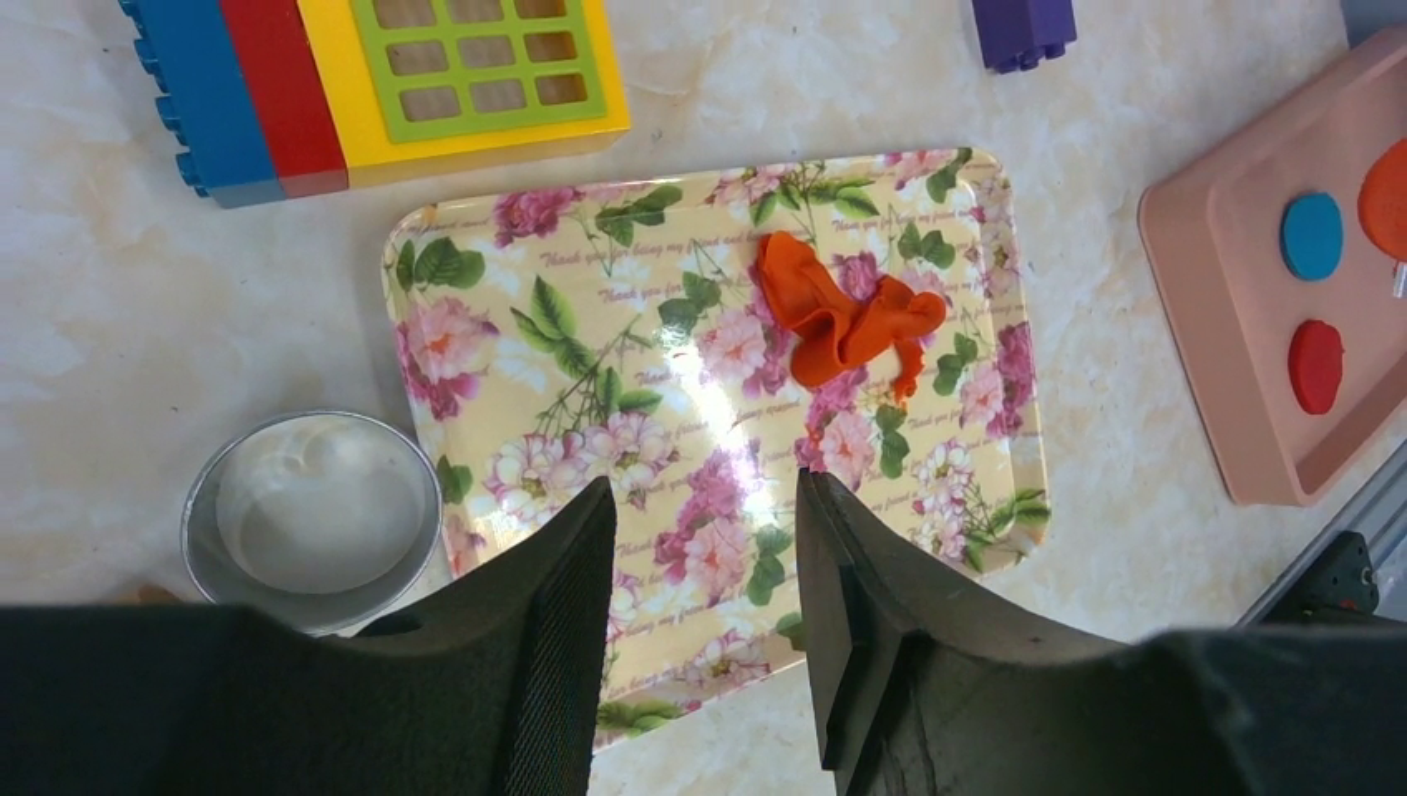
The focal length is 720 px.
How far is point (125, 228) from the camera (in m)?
0.22
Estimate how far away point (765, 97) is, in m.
0.32
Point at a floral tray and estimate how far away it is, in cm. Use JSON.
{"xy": [593, 344], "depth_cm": 28.3}
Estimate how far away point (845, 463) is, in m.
0.34
